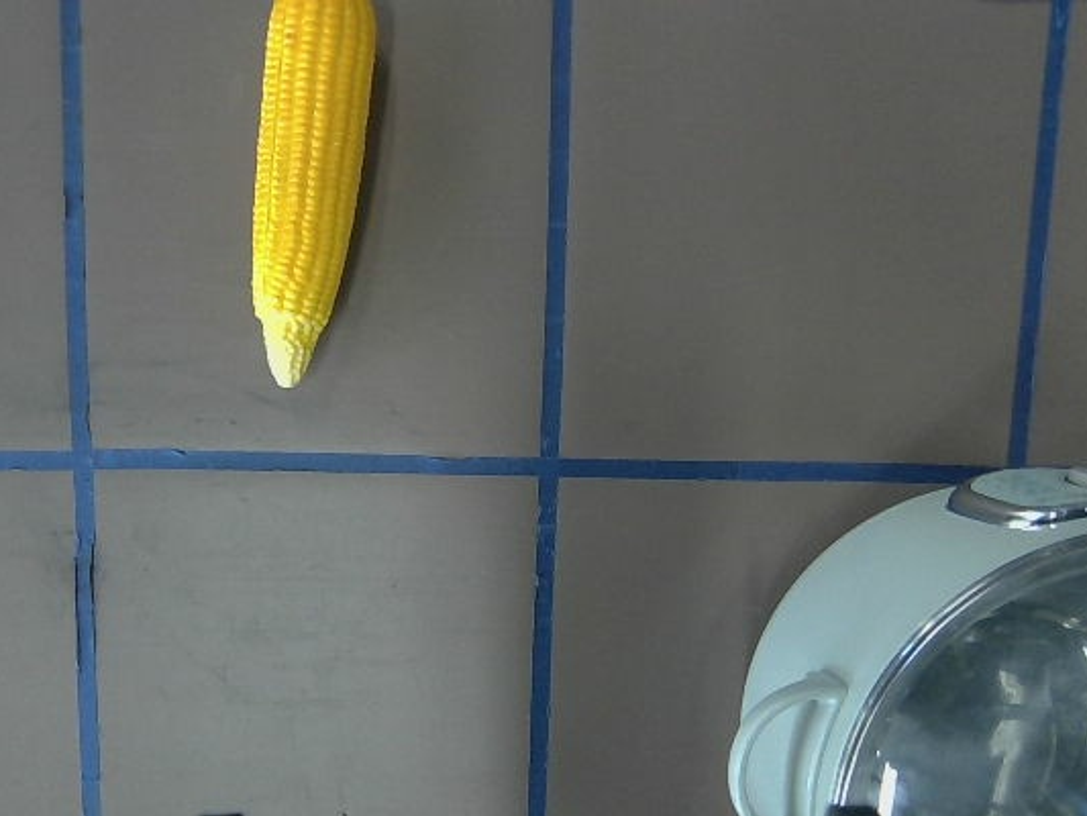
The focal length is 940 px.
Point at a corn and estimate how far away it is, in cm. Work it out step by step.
Position in the image: (319, 60)
Edge pixels: (256, 187), (355, 196)
Size in the image = √((355 - 256)² + (196 - 187)²) = 99 px
Physical size ≈ 4.6 cm
Depth = focal length × physical size / size in the image = 940 × 4.6 / 99 = 43.7 cm
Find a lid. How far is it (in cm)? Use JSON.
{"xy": [975, 739], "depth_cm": 44.9}
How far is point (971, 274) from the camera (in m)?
0.47
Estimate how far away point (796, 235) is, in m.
0.47
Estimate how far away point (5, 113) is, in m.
0.46
